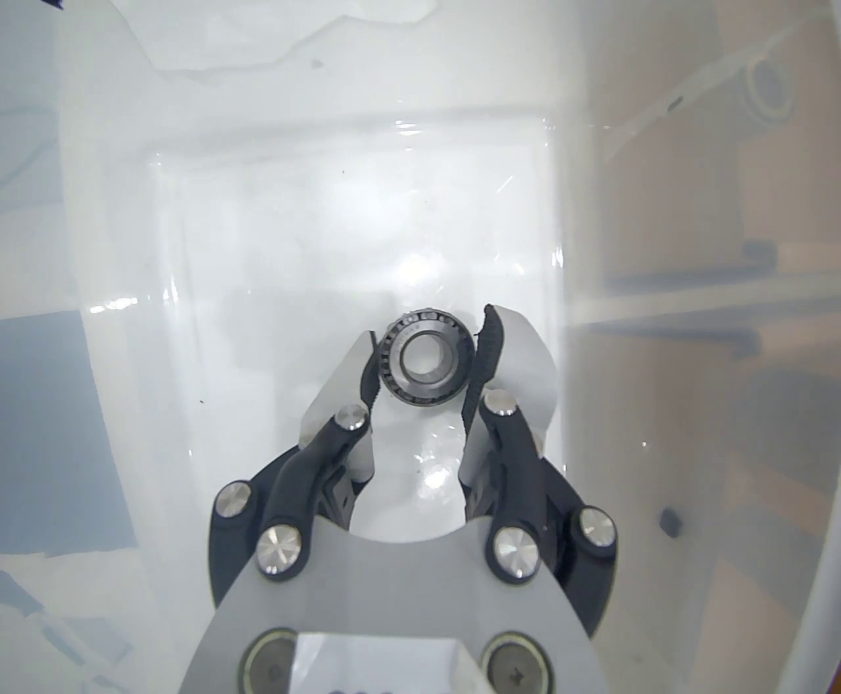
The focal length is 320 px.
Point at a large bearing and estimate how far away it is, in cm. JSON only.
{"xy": [428, 350], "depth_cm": 12.5}
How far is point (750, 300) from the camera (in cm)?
6.6
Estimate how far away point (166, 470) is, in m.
0.130
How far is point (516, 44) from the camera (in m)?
0.122
